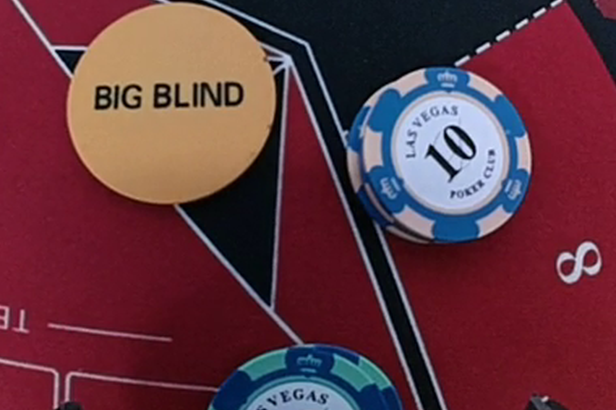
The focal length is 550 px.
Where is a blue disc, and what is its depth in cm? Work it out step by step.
Position in the image: (444, 148)
Edge pixels: (446, 68), (446, 242)
Span in pixels = 242 - 68 = 174 px
Physical span ≈ 3.9 cm
Depth = focal length × physical span / span in pixels = 550 × 3.9 / 174 = 12.3 cm
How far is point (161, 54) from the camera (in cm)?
12.5
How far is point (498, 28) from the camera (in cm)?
13.8
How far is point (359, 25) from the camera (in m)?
0.135
